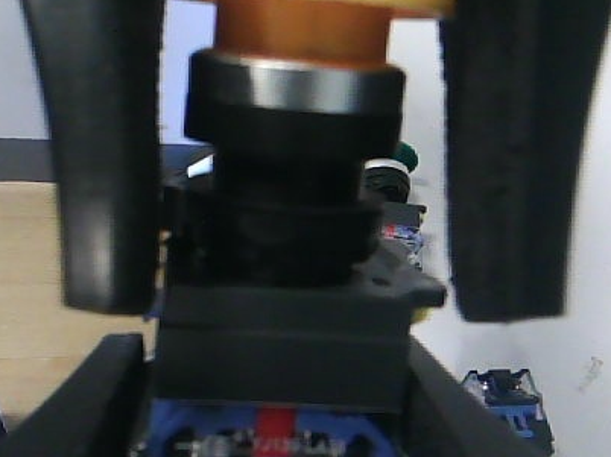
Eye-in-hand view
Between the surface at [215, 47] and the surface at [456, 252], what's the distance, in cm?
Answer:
3.9 centimeters.
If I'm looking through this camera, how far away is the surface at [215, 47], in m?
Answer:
0.093 meters.
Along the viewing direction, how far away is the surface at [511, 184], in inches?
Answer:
3.2 inches.
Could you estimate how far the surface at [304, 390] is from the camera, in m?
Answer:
0.098 meters.
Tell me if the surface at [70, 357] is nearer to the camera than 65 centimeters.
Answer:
No.
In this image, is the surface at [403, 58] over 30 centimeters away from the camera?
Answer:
Yes.
